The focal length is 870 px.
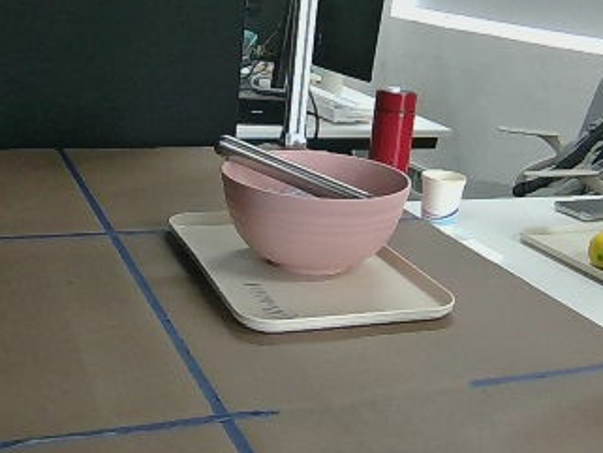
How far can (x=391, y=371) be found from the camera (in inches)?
28.03

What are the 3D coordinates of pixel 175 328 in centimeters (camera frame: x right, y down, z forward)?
(-10.9, 8.7, 75.0)

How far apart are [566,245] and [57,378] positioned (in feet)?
3.179

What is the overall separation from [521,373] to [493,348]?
1.75 inches

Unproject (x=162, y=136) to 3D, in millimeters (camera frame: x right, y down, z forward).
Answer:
(-229, -148, 1415)

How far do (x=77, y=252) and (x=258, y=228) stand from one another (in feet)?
0.655

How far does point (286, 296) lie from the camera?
83.3cm

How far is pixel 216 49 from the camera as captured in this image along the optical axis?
1.417 m

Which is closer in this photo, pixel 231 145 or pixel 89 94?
pixel 231 145

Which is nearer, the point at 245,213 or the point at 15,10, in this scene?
the point at 245,213

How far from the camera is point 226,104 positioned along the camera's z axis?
1452mm

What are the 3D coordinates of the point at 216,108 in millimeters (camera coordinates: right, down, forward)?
(-142, -199, 1445)

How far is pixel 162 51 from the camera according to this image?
4.515 ft

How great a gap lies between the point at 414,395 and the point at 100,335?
0.261m

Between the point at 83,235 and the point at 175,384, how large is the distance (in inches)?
13.69

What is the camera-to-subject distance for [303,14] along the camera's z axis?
138.0 cm

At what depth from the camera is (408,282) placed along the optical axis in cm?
89.5

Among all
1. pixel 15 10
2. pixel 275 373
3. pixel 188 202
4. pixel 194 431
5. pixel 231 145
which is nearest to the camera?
pixel 194 431

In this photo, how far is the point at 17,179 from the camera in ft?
3.739

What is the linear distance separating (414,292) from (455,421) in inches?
9.49

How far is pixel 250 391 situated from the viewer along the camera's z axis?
0.659 meters

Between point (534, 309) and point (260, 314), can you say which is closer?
point (260, 314)

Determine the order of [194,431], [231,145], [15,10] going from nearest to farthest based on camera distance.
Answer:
1. [194,431]
2. [231,145]
3. [15,10]
